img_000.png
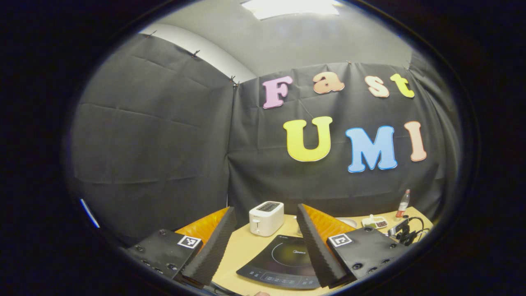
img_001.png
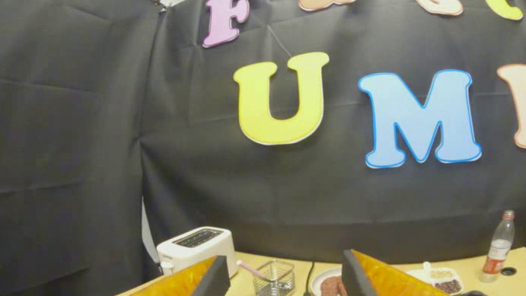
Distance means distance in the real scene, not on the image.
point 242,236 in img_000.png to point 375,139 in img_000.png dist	44 inches
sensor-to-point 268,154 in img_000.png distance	41 inches
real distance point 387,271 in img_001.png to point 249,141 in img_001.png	31 inches
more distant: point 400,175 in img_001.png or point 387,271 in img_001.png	Point 400,175 in img_001.png
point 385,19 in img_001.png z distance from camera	28 inches
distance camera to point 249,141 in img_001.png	35 inches
